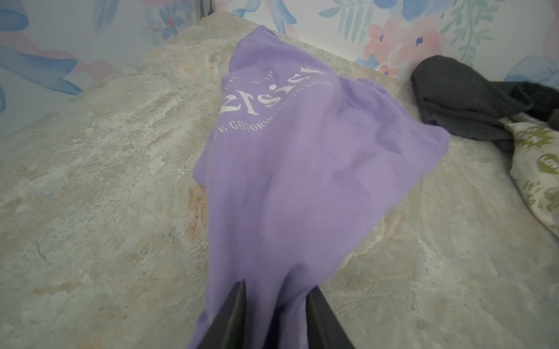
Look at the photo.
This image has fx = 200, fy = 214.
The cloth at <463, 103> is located 43 centimeters from the end effector's fingertips.
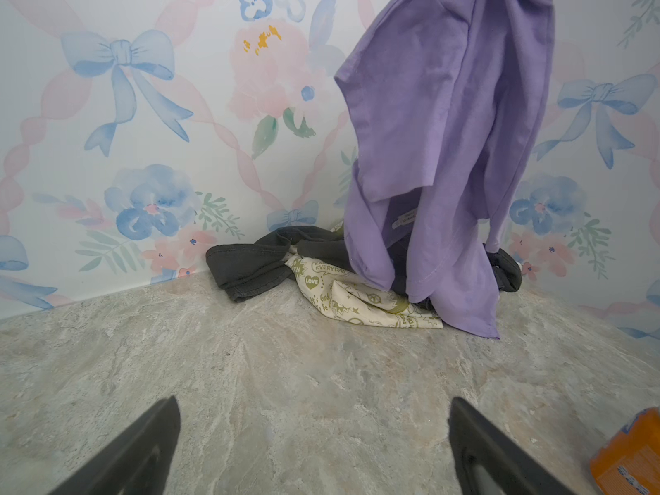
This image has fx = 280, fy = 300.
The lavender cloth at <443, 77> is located 32 centimeters from the end effector's fingertips.
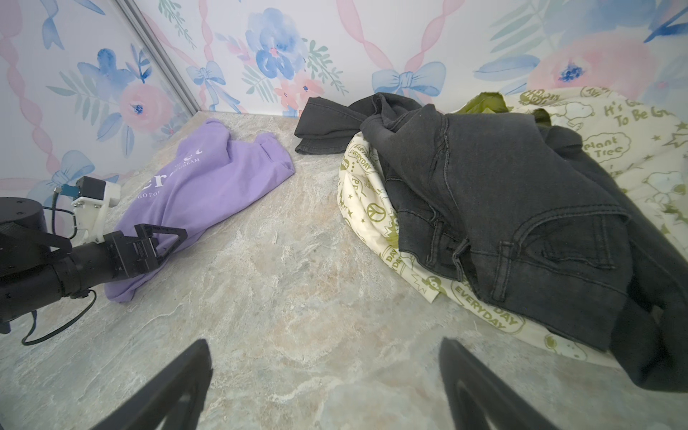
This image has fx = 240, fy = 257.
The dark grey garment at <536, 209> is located 26 centimeters from the end effector's fingertips.
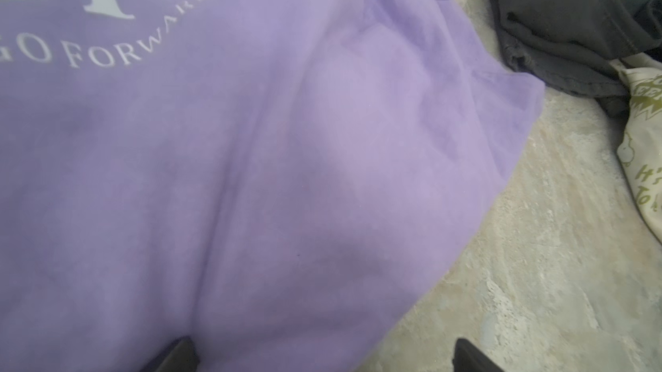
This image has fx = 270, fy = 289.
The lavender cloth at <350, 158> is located 7 centimeters from the end effector's fingertips.
